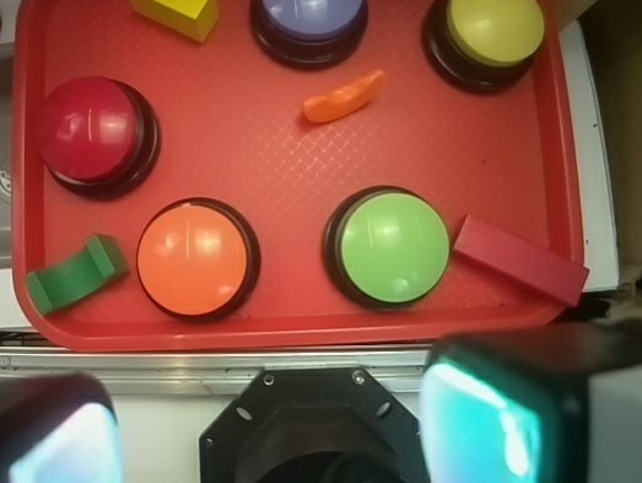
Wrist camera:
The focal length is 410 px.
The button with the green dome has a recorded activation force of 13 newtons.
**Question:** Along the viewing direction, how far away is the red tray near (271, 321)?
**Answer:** About 28.4 centimeters.

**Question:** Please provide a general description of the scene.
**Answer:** A tray holds several round, dome-topped buttons with dark bases, along with a few coloured blocks and a small curved orange piece. Parts of a dark gripper with glowing, bluish fingertips appear in the foreground at the bottom of the view.

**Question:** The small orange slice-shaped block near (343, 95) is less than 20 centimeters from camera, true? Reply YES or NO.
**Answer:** NO.

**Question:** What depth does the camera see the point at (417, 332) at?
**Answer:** About 28.8 centimeters.

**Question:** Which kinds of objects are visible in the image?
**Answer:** Buttons, blocks, an orange curved piece, and a tray.

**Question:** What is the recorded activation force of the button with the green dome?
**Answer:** 13 newtons.

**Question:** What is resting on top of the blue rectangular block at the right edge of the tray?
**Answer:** Nothing; that block is red, not blue.

